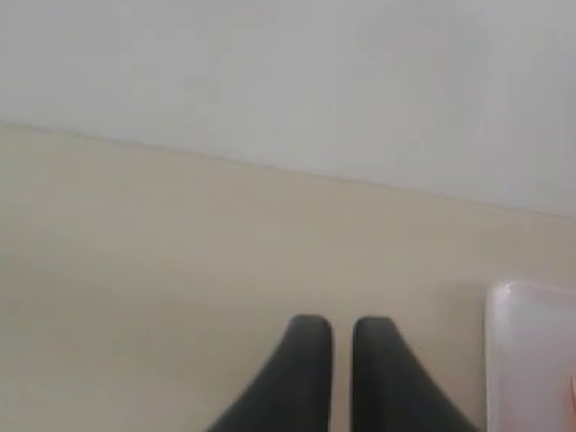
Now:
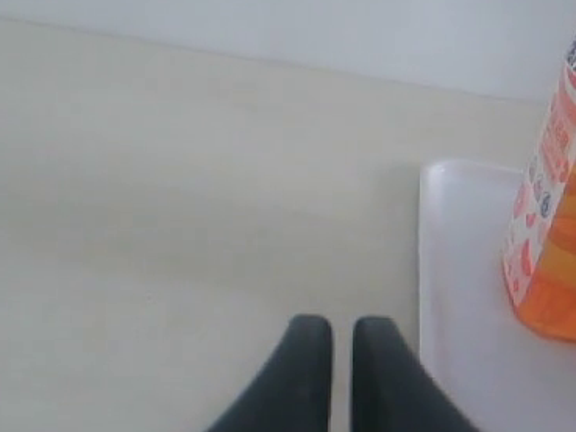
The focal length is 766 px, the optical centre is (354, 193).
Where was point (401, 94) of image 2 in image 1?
[470, 213]
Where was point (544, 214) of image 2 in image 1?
out of view
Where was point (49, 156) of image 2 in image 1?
[139, 273]
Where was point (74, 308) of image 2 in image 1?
[158, 424]
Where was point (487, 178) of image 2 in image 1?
[556, 300]
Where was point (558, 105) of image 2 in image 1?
out of view
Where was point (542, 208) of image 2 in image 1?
out of view
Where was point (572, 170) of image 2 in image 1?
out of view
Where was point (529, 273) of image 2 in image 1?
out of view
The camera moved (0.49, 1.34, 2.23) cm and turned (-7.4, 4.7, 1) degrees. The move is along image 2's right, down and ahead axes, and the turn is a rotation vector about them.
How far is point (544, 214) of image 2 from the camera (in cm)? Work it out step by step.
Match in image 1: out of view, so can't triangulate
Estimated depth ≈ 39.9 cm
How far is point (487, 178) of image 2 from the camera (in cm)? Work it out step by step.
Match in image 1: (556, 300)
Lens distortion: small
With the camera's turn undone = (556, 300) rotated by (7.4, -4.7, -1) degrees = (489, 196)
Shift in y = 196 - 178 = 18 px
Pixels from centre = 196 - 193 = 3 px
Depth = (focal length · move down - pixels from centre · move ahead) / shift = (766 · 1.34 - 3 · 2.23) / 18 = (1026.44 - 6.69) / 18 = 1019.75 / 18 = 56.7 cm
